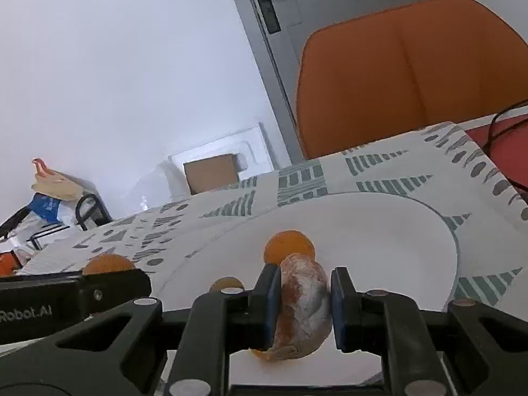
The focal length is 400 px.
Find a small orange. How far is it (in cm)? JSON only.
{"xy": [277, 244], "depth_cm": 29.1}
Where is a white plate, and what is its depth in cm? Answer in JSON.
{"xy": [394, 244], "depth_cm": 27.3}
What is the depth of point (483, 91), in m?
0.700
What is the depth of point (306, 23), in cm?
158.4
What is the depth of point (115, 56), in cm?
162.9
